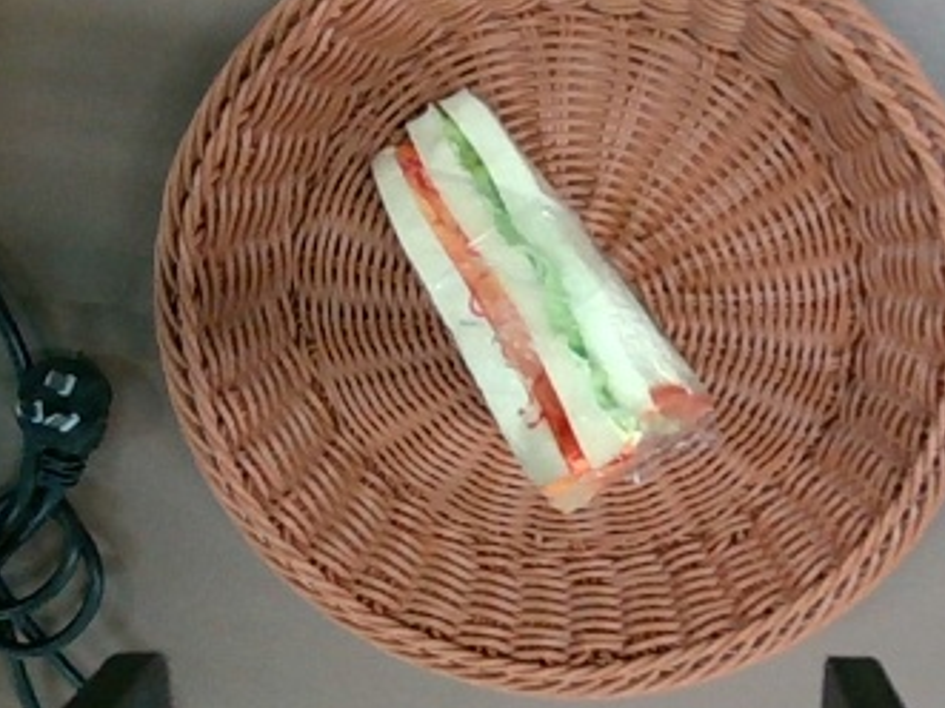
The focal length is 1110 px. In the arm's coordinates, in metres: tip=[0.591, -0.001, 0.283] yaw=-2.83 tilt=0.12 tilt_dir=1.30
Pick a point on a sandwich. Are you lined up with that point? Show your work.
Sandwich: pixel (526, 298)
Where the gripper would land: (581, 339)
Offset right in the picture ≈ -0.018 m
Offset up in the picture ≈ 0.010 m
Picture right, in the arm's axes = (cos(yaw), sin(yaw)) = (cos(-2.83), sin(-2.83)) = (-0.952, -0.307)
Picture up, in the arm's axes = (-sin(yaw), cos(yaw)) = (0.307, -0.952)
Move = offset right · picture right + offset up · picture up = -0.018 · (-0.952, -0.307) + 0.010 · (0.307, -0.952) = (0.020, -0.004) m
Goal = tip + move = (0.591, -0.001) + (0.020, -0.004) = (0.611, -0.005) m
Distance to move = √(0.020² + (-0.004)²) = 0.02040 m
Lined up (within 0.02 m)? 0.02040 ≥ 0.02, so no
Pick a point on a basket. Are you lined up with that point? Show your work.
Basket: pixel (866, 161)
Where the gripper would land: (581, 339)
Offset right in the picture ≈ 0.096 m
Offset up in the picture ≈ 0.043 m
Picture right, in the arm's axes = (cos(yaw), sin(yaw)) = (cos(-2.83), sin(-2.83)) = (-0.952, -0.307)
Picture up, in the arm's axes = (-sin(yaw), cos(yaw)) = (0.307, -0.952)
Move = offset right · picture right + offset up · picture up = 0.096 · (-0.952, -0.307) + 0.043 · (0.307, -0.952) = (-0.078, -0.070) m
Goal = tip + move = (0.591, -0.001) + (-0.078, -0.070) = (0.513, -0.071) m
Distance to move = √((-0.078)² + (-0.070)²) = 0.105 m
Lined up (within 0.02 m)? 0.105 ≥ 0.02, so no
